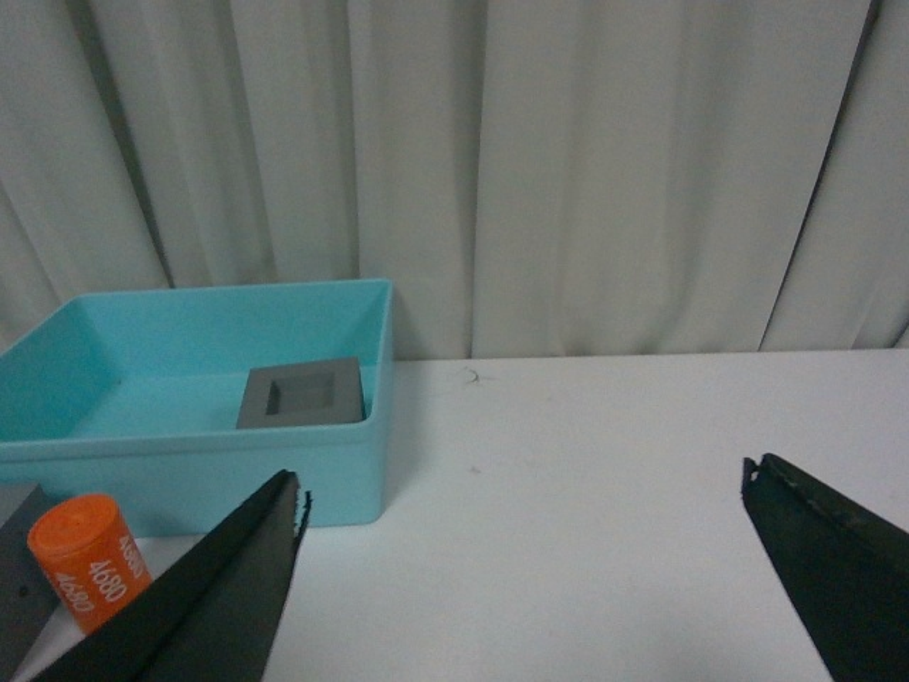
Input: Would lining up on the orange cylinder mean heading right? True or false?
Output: False.
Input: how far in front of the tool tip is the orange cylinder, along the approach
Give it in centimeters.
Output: Roughly 14.3 centimetres.
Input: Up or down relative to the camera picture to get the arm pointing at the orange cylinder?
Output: Nudge it down.
